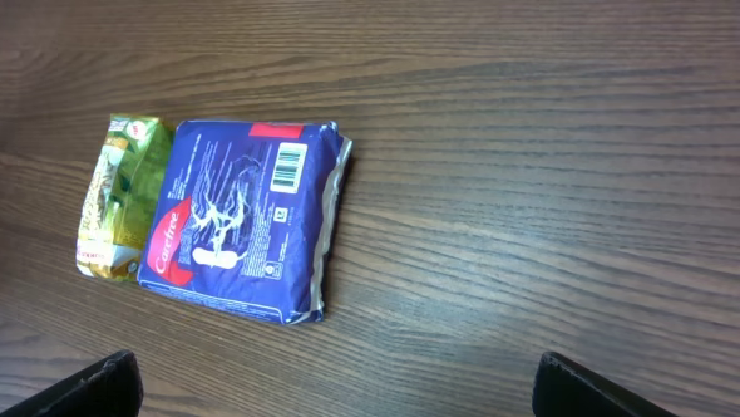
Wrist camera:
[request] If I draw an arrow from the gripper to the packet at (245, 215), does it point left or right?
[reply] left
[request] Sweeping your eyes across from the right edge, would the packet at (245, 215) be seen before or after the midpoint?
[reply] after
